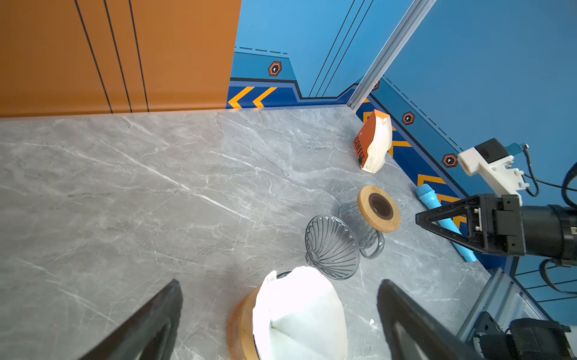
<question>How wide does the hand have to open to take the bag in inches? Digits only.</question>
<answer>4.4</answer>
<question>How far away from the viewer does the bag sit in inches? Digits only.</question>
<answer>26.1</answer>
